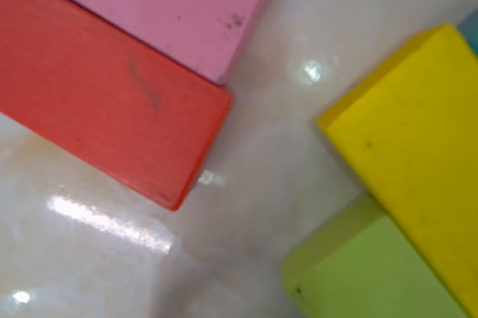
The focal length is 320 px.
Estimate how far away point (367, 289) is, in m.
0.07
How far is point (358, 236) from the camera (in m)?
0.07
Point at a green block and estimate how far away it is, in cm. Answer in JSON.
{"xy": [360, 281], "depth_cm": 7.4}
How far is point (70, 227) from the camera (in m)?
0.10
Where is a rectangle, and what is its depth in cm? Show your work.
Location: (57, 68)
Opposite edges: (54, 143), (118, 29)
Apparent size = √((118 - 54)² + (143 - 29)²) = 131 px
Actual size ≈ 2.9 cm
Distance = focal length · actual size / apparent size = 320 · 2.9 / 131 = 7.1 cm
